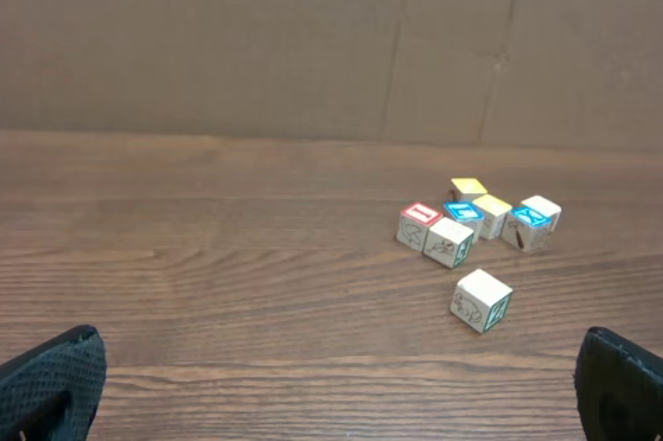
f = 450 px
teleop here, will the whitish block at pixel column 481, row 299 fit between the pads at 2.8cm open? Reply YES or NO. NO
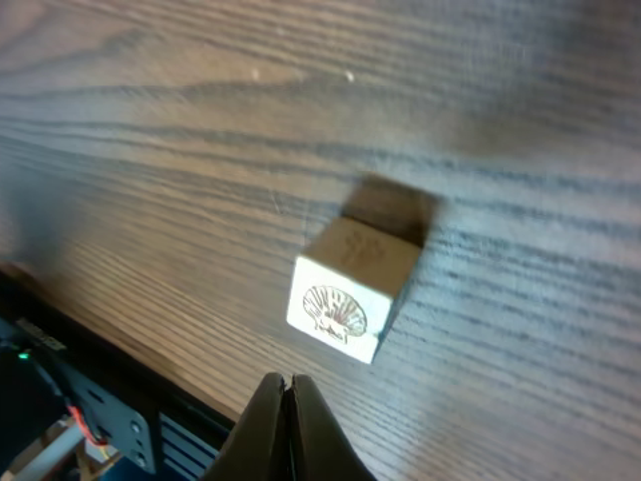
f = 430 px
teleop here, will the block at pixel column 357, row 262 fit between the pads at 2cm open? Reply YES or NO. NO
